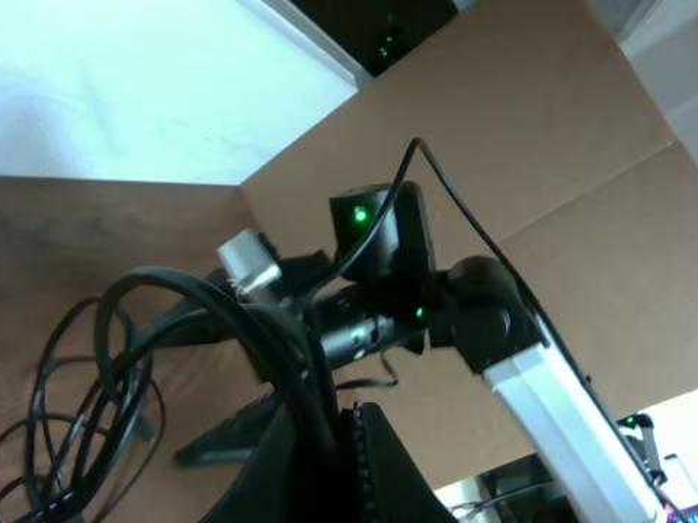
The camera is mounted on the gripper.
Input: Quick one: depth of pixel column 532, row 195?
Output: Pixel column 532, row 195 sits about 35.1 inches away.
Input: How far away does pixel column 682, row 302 sit from the point where this was shot?
Output: It's 33.1 inches away.
Input: Which is nearer to us in this shot, pixel column 685, row 41 or pixel column 575, row 214?
Output: Pixel column 575, row 214, I think.
Input: What depth would a depth sensor at the camera report for pixel column 343, row 237?
Output: Roughly 13.8 inches.
Input: what's the real distance pixel column 685, row 41 to pixel column 575, row 214
Output: About 22.0 inches.
Input: Find the real distance, not the image one, between pixel column 240, row 358 and pixel column 532, row 195.
Output: Roughly 23.9 inches.
Input: Estimate how far from the lens pixel column 240, row 358 is.
Output: Maybe 31.0 inches.
